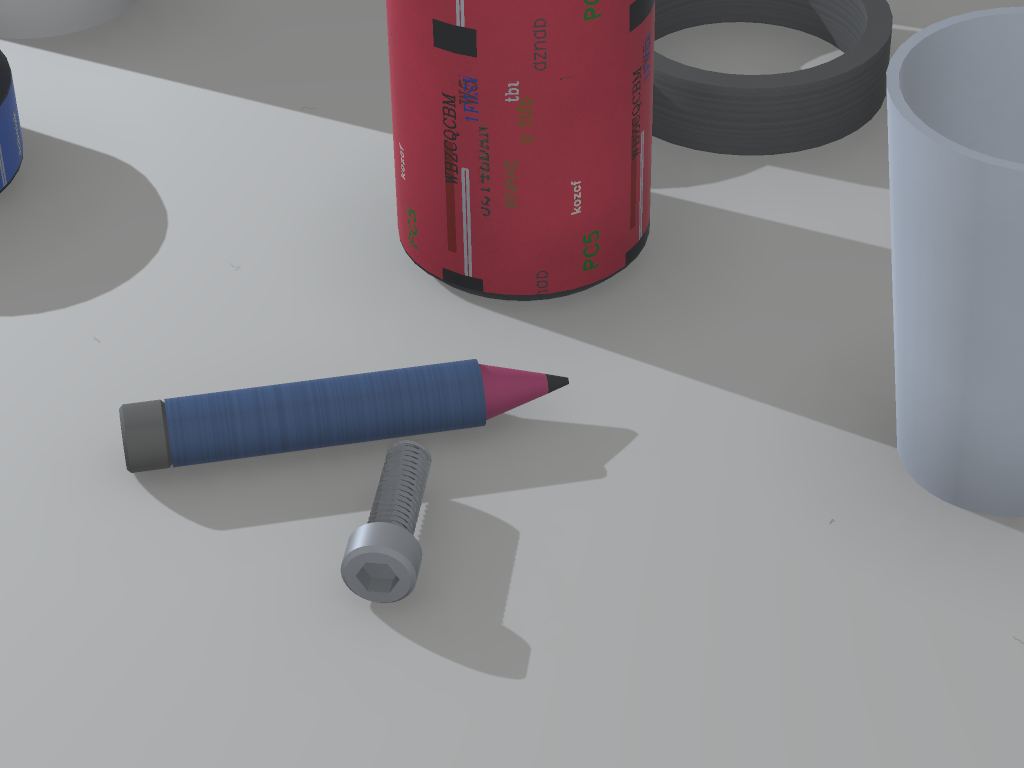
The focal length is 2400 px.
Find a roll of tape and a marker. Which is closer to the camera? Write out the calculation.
Roll of tape: at (773, 99), depth ≈ 73.0 cm
Marker: at (323, 412), depth ≈ 62.0 cm
Comparison: 62.0 < 73.0
Answer: marker
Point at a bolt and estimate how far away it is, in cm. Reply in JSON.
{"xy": [390, 529], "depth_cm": 57.8}
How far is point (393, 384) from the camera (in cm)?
62.4
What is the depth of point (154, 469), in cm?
62.1
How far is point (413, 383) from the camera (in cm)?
62.5
